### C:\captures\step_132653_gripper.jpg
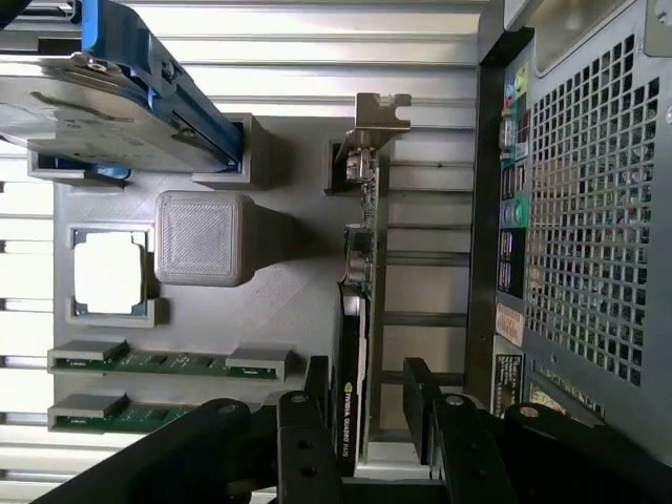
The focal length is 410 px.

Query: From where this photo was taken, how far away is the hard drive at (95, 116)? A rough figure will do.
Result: 15 cm
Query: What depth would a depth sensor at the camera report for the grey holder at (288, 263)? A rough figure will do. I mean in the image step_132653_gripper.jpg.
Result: 27 cm
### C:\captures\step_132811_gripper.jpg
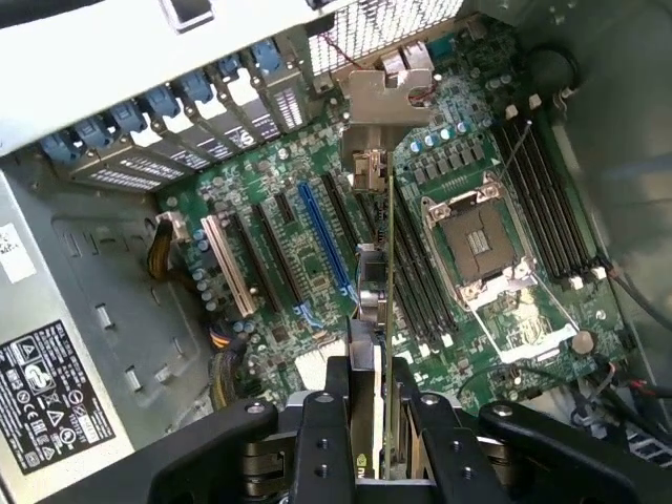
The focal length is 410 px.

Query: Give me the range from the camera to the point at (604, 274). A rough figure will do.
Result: 33 cm
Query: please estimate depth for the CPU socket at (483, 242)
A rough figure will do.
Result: 34 cm
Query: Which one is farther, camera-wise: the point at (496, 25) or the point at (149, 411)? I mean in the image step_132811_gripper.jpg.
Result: the point at (496, 25)
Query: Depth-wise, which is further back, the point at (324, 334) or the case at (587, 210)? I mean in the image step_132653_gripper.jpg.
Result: the point at (324, 334)
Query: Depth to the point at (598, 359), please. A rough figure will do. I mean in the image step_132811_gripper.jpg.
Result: 34 cm
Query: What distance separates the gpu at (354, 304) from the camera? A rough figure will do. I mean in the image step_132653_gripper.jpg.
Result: 19 cm
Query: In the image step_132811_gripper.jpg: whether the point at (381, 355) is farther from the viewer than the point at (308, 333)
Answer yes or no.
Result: no
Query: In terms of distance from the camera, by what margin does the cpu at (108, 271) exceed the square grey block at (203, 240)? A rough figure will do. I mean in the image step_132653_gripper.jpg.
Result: 13 cm
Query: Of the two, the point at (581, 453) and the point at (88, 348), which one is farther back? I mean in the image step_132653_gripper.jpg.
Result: the point at (88, 348)
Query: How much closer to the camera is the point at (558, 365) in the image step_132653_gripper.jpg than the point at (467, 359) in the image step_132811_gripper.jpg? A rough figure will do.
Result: 18 cm
